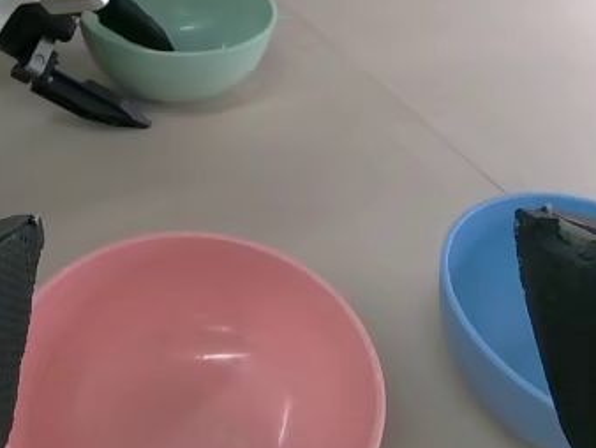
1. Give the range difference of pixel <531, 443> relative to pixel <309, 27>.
Around -9.9 in.
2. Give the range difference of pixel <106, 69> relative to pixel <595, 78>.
Around -5.0 in.
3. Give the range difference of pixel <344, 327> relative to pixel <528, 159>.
Around -6.7 in.
